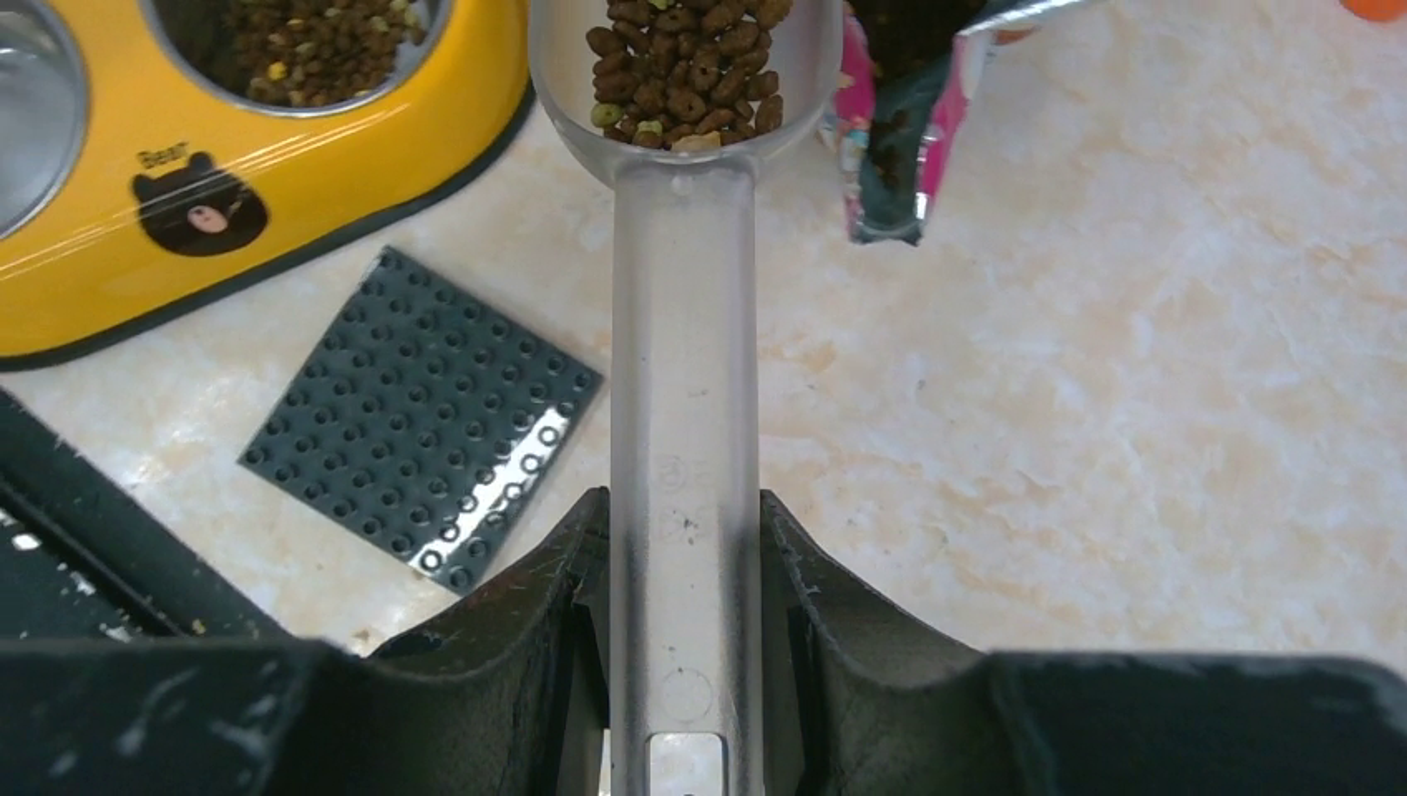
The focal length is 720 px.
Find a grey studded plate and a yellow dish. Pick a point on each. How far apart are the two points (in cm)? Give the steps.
Grey studded plate: at (422, 418), depth ≈ 34.9 cm
Yellow dish: at (218, 186), depth ≈ 31.9 cm
Gap in the image plane ≈ 13.3 cm
Depth gap = 34.9 - 31.9 = 3.0 cm
Total distance = sqrt(gap in the image plane^2 + depth gap^2) = sqrt(13.3^2 + 3.0^2) = 13.6 cm
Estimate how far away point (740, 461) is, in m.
0.12
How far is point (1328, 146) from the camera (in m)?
0.43
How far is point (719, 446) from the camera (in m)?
0.12
